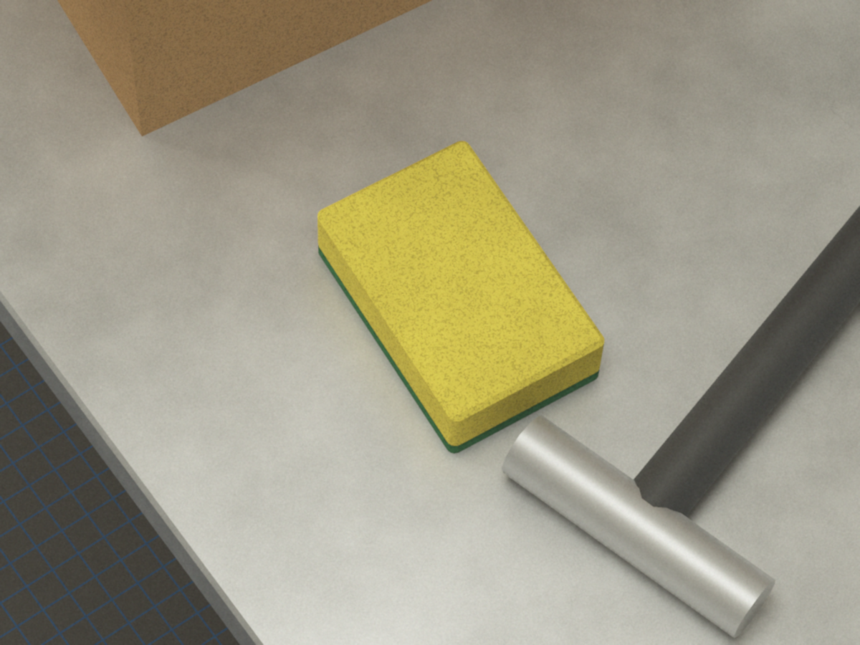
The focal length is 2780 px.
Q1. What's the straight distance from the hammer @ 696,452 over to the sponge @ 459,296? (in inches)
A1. 4

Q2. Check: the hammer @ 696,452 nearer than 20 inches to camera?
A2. No

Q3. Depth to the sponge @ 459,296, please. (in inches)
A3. 43

